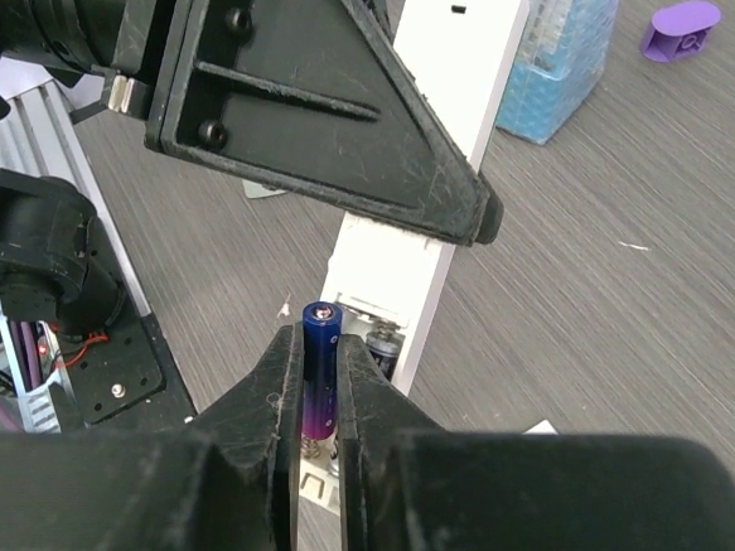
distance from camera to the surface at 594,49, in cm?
47.3 cm.
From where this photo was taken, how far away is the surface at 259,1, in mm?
146 mm.
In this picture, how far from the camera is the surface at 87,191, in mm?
526 mm.
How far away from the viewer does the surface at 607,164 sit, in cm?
50.1 cm.
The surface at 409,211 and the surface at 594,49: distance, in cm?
42.1 cm.
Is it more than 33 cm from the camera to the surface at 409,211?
No.
